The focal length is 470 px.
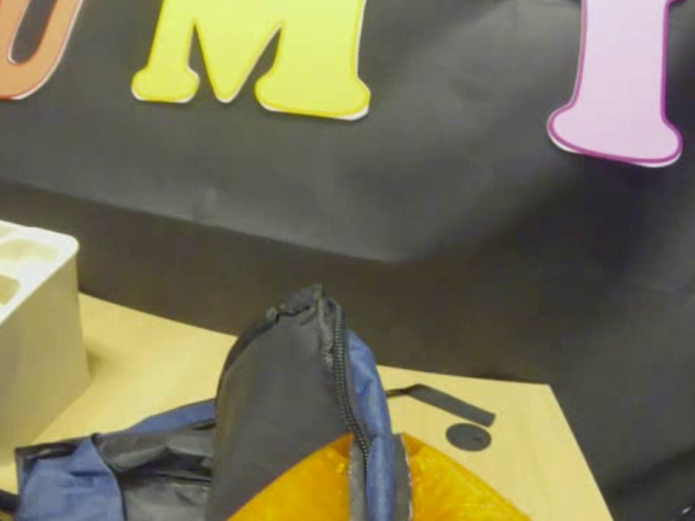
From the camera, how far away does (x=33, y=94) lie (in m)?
0.62

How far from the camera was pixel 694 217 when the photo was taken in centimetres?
44.8

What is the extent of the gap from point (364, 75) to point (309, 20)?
0.377 ft

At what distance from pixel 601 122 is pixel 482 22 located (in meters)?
0.19

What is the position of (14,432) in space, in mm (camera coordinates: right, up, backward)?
(-319, -181, -327)

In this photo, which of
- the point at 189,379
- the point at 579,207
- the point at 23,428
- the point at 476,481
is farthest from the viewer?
the point at 189,379

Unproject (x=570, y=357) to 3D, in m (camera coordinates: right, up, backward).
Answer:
(0.300, -0.146, -0.567)

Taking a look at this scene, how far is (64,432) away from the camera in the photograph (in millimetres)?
392

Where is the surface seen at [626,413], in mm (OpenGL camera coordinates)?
(394, -247, -545)

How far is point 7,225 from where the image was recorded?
1.474ft

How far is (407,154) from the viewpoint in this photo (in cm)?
51.9

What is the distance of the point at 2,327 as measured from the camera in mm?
307

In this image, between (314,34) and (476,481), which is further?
(314,34)

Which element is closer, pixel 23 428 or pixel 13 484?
pixel 13 484

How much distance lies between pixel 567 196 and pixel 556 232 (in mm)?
50

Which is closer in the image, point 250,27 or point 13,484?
point 13,484

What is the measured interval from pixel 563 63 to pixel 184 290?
59.6 centimetres

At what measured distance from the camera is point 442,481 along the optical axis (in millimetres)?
106

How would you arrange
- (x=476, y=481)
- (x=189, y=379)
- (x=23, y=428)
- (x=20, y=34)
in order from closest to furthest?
(x=476, y=481) → (x=23, y=428) → (x=189, y=379) → (x=20, y=34)

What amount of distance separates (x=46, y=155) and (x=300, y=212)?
46.5cm

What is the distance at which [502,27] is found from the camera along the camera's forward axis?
0.45 m

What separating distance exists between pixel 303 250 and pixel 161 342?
261 mm

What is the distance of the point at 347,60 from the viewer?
1.680 feet
